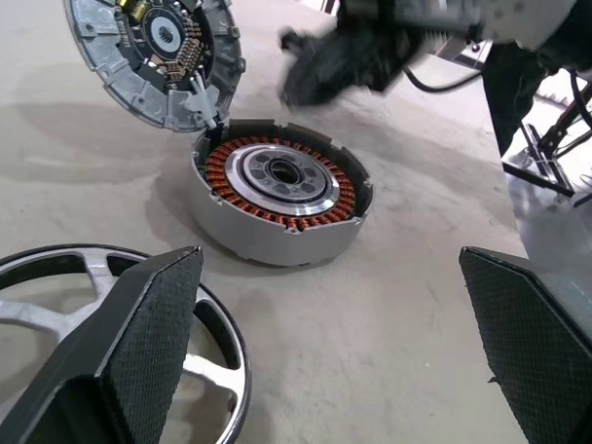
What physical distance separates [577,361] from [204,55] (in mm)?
204

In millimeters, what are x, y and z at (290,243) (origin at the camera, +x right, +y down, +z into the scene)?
(-2, 10, 170)

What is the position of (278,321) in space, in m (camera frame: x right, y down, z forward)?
(-0.007, 0.043, 0.165)

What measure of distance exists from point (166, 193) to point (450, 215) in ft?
0.621

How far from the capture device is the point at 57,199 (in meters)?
0.185

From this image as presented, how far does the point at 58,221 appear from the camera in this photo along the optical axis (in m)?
0.175

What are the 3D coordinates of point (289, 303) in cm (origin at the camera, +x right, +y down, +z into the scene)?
(-0.3, 3.7, 17.5)

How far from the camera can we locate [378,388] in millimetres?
153

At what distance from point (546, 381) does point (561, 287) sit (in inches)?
0.68

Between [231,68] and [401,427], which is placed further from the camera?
[231,68]

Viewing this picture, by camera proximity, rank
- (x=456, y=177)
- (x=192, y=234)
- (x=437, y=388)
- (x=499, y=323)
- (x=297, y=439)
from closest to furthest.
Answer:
(x=499, y=323) < (x=297, y=439) < (x=437, y=388) < (x=192, y=234) < (x=456, y=177)

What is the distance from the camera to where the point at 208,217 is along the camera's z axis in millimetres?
174

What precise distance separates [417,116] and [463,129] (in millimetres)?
55

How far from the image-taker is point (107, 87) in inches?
6.17

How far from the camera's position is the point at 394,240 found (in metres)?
0.230

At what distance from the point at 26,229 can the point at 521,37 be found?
0.326m

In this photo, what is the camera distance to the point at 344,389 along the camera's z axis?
0.489 feet

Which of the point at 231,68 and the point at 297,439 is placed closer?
the point at 297,439

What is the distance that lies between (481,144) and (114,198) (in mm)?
348

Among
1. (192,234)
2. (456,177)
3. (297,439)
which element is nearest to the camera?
(297,439)

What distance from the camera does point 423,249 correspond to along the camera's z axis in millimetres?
230

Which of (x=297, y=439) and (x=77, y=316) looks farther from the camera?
(x=297, y=439)

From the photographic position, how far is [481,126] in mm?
427
